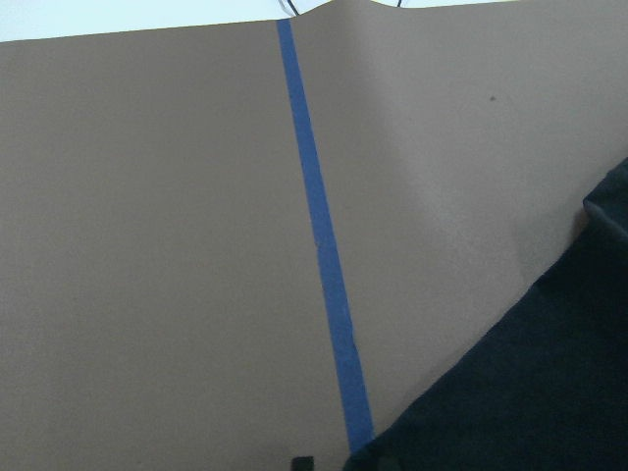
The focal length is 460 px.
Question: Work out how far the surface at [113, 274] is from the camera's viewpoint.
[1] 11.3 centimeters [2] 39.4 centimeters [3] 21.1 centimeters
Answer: 3

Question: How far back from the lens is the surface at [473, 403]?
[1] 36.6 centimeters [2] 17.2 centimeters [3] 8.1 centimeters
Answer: 2

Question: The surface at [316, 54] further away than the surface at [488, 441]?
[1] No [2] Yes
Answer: 2

